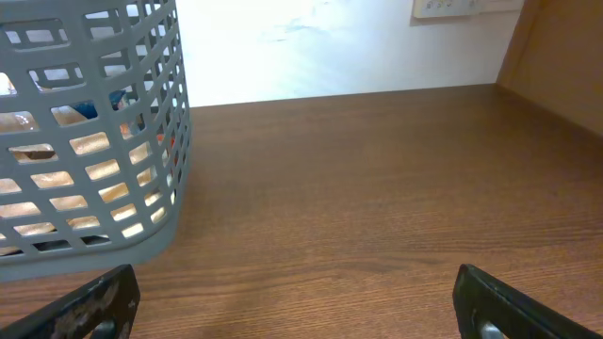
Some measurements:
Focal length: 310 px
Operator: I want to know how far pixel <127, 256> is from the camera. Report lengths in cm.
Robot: Approx. 28.8 cm.
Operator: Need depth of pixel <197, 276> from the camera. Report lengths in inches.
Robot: Approx. 11.3 in.
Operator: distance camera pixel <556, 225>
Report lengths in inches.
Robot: Approx. 13.0 in.
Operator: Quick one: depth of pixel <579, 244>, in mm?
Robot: Approx. 307 mm.
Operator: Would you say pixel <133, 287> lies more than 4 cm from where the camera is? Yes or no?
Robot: Yes.
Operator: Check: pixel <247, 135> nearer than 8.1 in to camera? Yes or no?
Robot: No.
